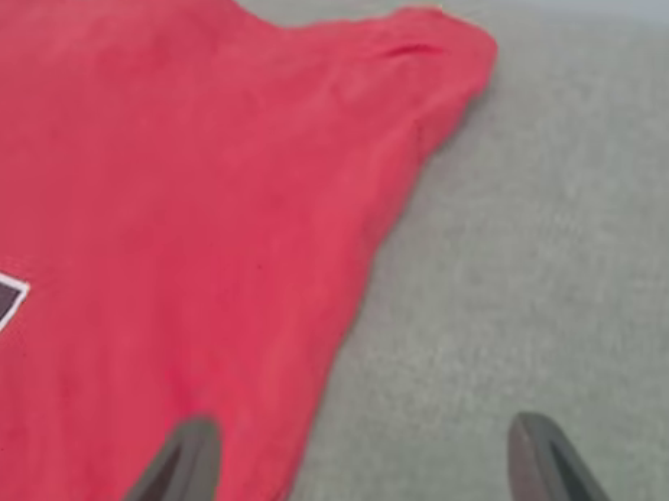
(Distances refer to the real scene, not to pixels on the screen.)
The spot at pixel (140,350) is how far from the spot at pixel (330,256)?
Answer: The Euclidean distance from the spot at pixel (330,256) to the spot at pixel (140,350) measures 0.066 m.
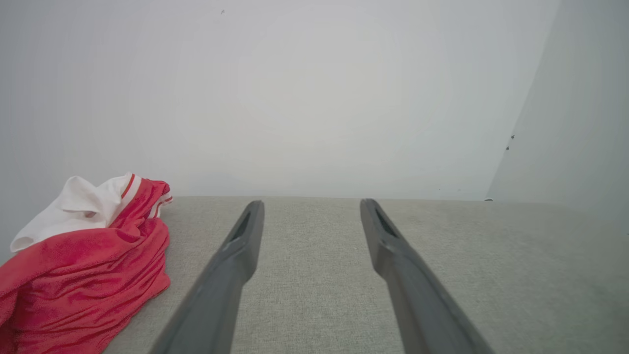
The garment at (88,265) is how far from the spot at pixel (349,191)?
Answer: The Euclidean distance from the spot at pixel (349,191) to the garment at (88,265) measures 0.560 m.
